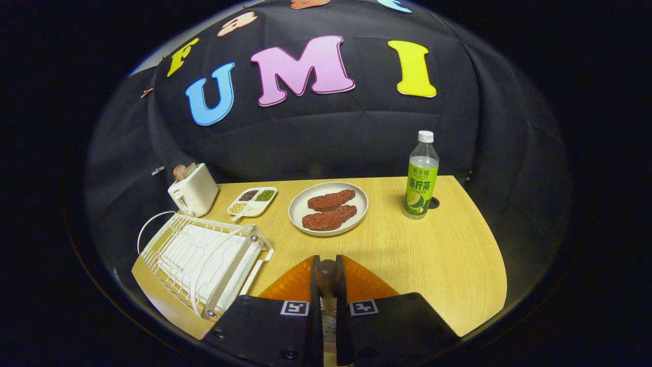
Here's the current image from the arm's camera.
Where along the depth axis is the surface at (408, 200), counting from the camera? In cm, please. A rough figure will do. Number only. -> 32
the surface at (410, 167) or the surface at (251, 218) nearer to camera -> surface at (410, 167)
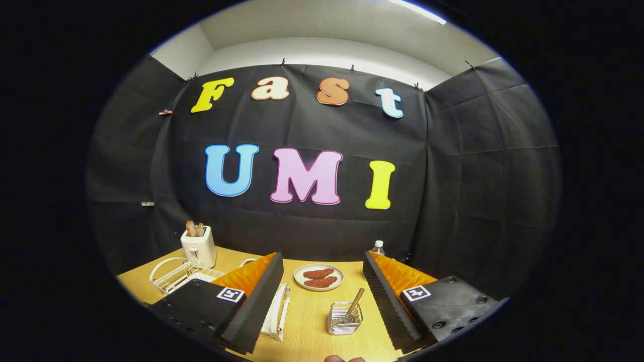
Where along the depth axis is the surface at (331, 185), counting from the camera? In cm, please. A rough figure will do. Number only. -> 83
